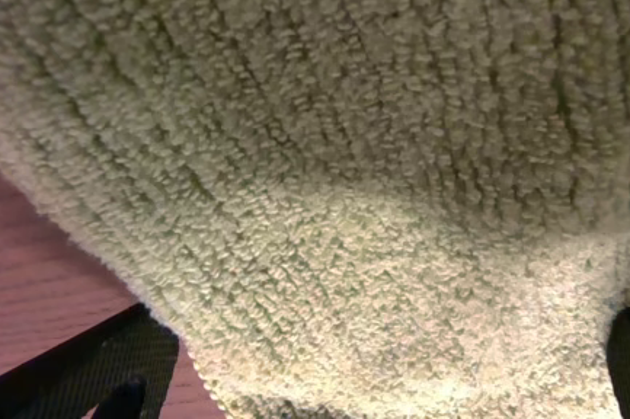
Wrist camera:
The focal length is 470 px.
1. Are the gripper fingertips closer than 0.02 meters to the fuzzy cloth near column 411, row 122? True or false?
False
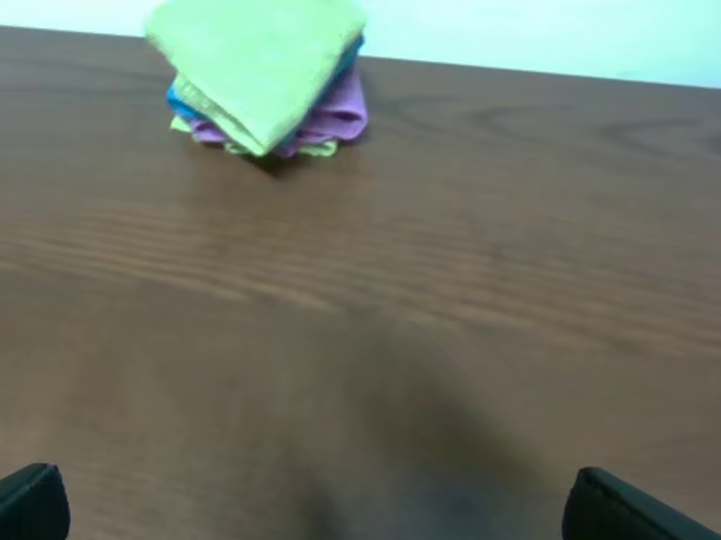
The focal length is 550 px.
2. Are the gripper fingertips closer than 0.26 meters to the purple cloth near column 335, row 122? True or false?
False
